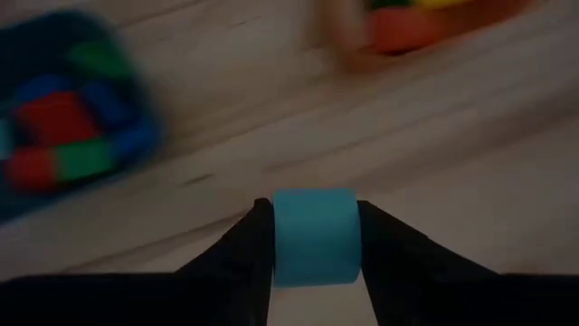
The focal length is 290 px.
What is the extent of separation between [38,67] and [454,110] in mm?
336

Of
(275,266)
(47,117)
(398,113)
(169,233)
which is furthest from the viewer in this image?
(398,113)

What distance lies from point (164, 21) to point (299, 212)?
22.4 cm

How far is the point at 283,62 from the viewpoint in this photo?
25.0cm

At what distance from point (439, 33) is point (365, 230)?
0.738ft

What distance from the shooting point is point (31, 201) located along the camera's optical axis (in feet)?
0.654

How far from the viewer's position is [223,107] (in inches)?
9.61

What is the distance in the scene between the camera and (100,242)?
0.232m

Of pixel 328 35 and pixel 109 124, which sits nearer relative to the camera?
pixel 109 124

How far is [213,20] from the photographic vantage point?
0.244 m

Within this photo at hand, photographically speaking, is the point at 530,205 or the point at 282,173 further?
the point at 530,205

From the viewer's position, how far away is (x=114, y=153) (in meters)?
0.205

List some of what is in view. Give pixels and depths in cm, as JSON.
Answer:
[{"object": "teal bin", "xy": [54, 128], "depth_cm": 19.5}, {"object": "light blue block", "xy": [316, 237], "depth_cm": 9.1}]

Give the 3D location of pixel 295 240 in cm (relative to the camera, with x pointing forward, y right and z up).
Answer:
(9.1, 0.1, -2.3)

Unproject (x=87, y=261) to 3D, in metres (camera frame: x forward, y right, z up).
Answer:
(0.230, -0.162, -0.076)

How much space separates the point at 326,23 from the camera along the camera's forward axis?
0.237 meters

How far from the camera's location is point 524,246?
0.905 feet

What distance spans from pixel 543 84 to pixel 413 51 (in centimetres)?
15.5
